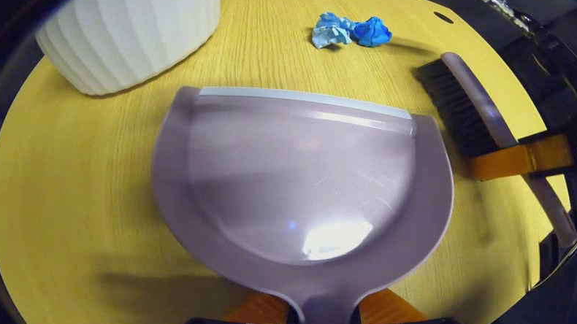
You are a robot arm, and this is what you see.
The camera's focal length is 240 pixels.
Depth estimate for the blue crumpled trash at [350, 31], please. 22.9 centimeters from the camera.
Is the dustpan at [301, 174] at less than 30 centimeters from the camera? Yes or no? Yes
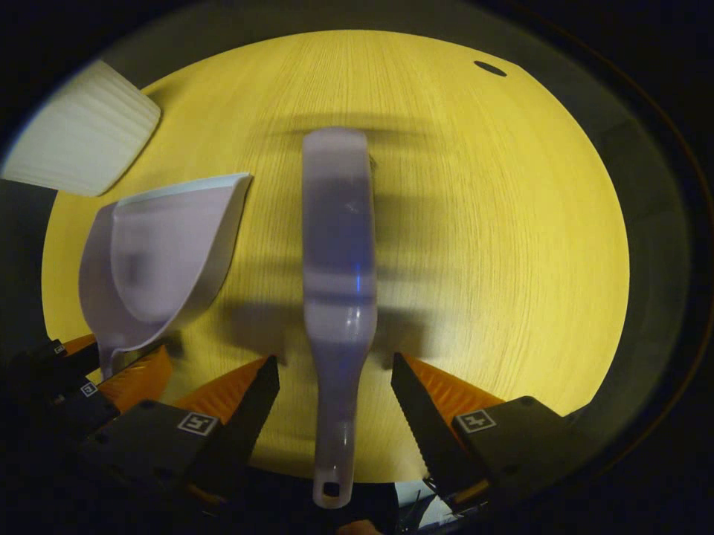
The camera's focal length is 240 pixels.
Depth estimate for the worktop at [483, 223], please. 15.8 centimeters from the camera.
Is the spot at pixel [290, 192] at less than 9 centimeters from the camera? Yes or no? No
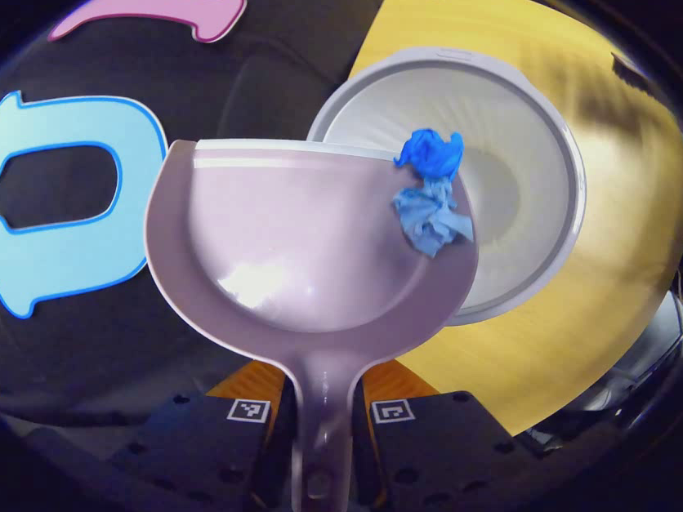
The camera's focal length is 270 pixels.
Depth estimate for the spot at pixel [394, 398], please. 8.6 centimeters from the camera.
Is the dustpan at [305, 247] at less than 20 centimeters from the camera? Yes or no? Yes
